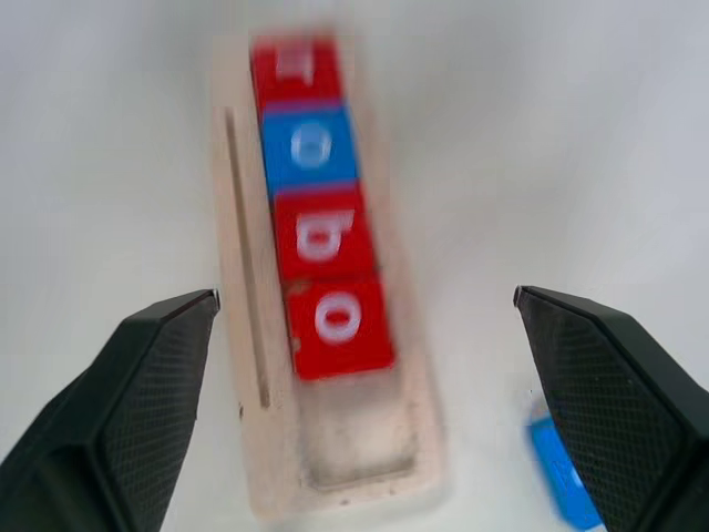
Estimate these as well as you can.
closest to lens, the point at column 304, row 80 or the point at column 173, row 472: point at column 173, row 472
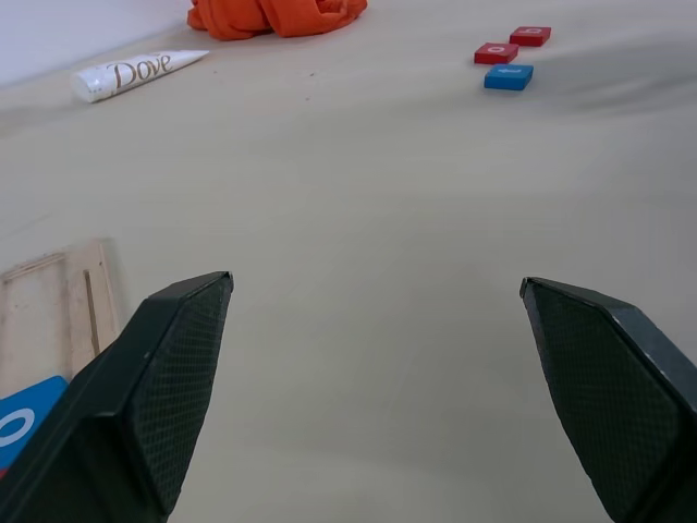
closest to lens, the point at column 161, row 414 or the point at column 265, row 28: point at column 161, row 414
